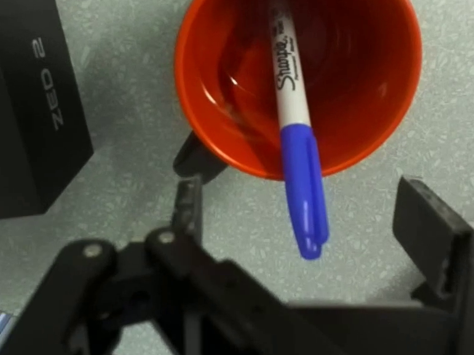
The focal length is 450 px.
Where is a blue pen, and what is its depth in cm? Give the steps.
Position in the image: (299, 143)
Endpoints: (279, 123), (309, 120)
Apparent size = sqrt((309 - 279)**2 + (123 - 120)**2) = 30 px
True size ~ 1.2 cm
Depth = focal length * true size / apparent size = 450 * 1.2 / 30 = 18.0 cm
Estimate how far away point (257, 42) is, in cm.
23.7
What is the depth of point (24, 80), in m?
0.198
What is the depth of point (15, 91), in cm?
18.9
